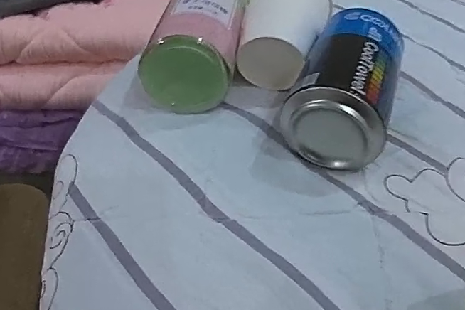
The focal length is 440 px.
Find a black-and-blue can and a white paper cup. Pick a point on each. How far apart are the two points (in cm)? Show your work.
Black-and-blue can: pixel (338, 111), depth ≈ 23.8 cm
White paper cup: pixel (290, 2), depth ≈ 30.9 cm
Difference across the image ≈ 10.3 cm
Depth difference = 30.9 - 23.8 = 7.1 cm
Straight-line distance = √(difference across the image² + depth difference²) = √(10.3² + 7.1²) = 12.5 cm
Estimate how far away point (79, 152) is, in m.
0.289
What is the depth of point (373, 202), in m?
0.256
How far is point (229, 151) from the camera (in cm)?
28.5
